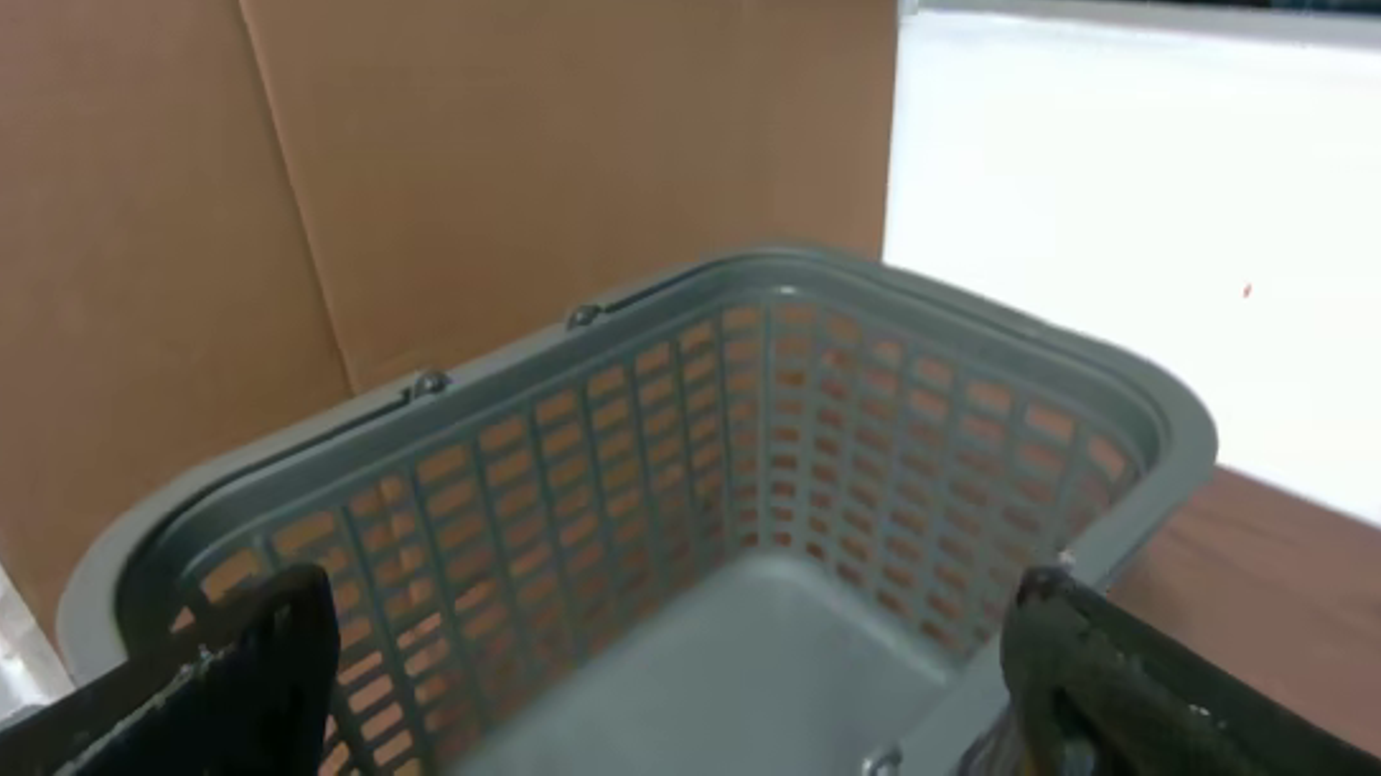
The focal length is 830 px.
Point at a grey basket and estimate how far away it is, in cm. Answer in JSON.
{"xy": [672, 530], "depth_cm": 56.2}
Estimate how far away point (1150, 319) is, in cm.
74.2
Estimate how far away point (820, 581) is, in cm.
59.7
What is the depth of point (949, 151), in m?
0.834
